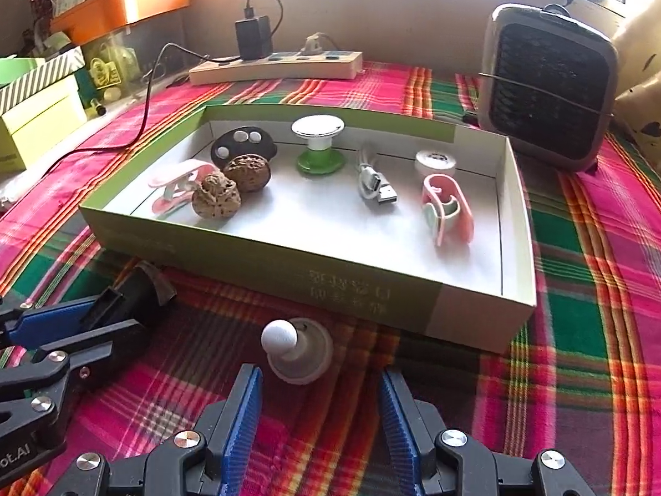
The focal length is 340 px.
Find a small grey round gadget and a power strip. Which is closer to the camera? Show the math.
Small grey round gadget: at (298, 347), depth ≈ 12.0 cm
Power strip: at (289, 64), depth ≈ 38.3 cm
Compare the depths: 12.0 < 38.3
Closer: small grey round gadget
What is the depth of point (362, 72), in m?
0.40
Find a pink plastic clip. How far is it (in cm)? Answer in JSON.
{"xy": [446, 207], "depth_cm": 17.6}
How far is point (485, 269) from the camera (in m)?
0.16
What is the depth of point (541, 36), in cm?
16.0
